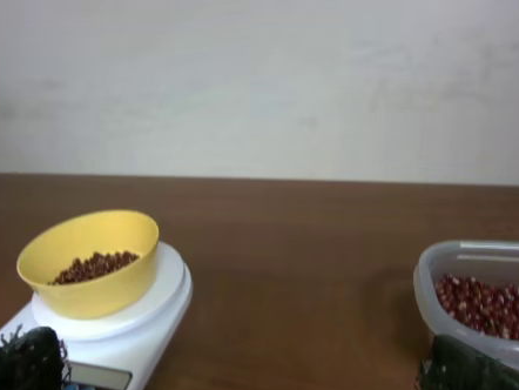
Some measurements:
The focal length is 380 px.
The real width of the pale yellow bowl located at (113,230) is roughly 4.3 inches.
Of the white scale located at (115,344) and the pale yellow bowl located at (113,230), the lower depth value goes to the white scale.
